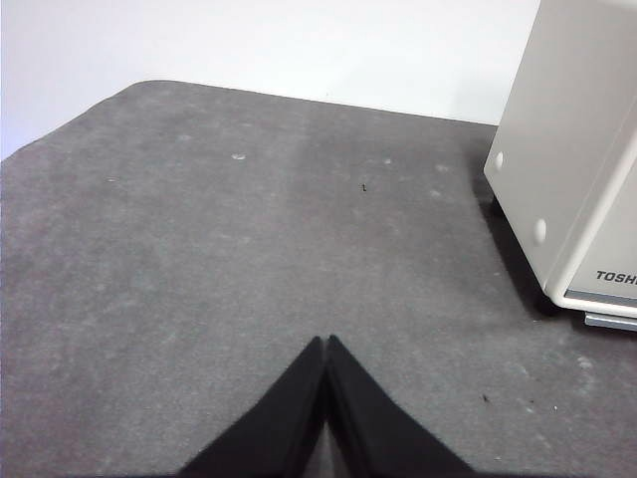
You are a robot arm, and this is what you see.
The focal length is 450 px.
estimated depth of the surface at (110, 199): 397 mm.
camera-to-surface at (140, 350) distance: 264 mm.
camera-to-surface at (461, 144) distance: 619 mm.
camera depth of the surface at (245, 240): 369 mm.
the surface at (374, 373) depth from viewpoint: 269 mm.
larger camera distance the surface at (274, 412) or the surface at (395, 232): The surface at (395, 232).
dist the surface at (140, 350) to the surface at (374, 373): 138 mm.
